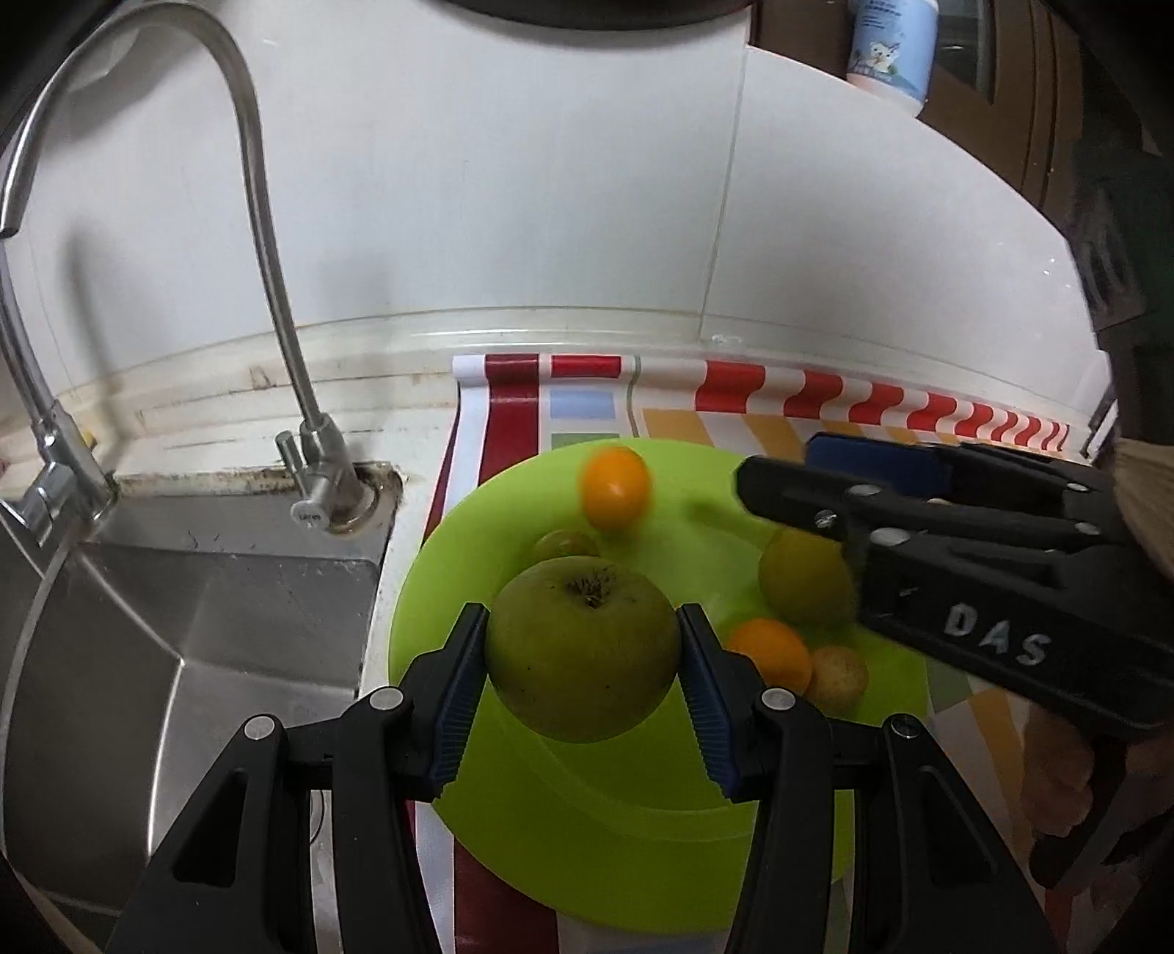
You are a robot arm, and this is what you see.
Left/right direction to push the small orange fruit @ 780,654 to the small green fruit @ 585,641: left.
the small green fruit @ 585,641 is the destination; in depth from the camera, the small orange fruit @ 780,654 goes closer
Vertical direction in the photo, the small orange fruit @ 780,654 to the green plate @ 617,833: down.
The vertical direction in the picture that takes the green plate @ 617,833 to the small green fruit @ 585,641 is up.
